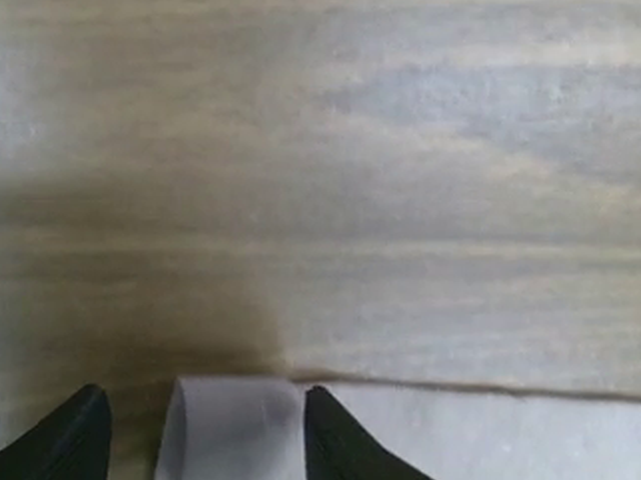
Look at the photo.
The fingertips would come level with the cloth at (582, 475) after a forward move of 5 millimeters.
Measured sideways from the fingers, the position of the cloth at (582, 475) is 88 millimeters right.
